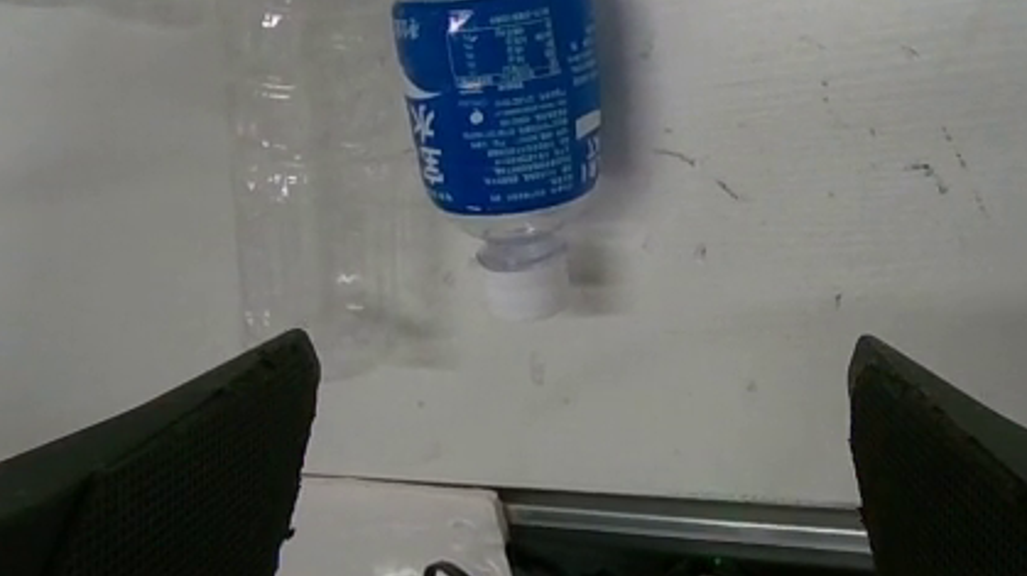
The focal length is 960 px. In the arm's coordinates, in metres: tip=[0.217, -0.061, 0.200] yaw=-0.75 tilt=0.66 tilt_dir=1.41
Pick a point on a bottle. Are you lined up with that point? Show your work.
Bottle: at (322, 158)
Spot straight below the gripper: (835, 115)
Error right in the picture ≈ -0.215 m
Error up in the picture ≈ -0.039 m
Picture right, in the arm's axes = (cos(yaw), sin(yaw)) = (cos(-0.75), sin(-0.75)) = (0.732, -0.682)
Picture up, in the arm's axes = (-sin(yaw), cos(yaw)) = (0.682, 0.732)
Move = error right × picture right + error up × picture up = -0.215 × (0.732, -0.682) + (-0.039) × (0.682, 0.732) = (-0.184, 0.118) m
New position = tip + move = (0.217, -0.061) + (-0.184, 0.118) = (0.033, 0.057) m
Length of the move = √((-0.184)² + 0.118²) = 0.219 m
Lined up (within 0.02 m)? 0.219 ≥ 0.02, so no
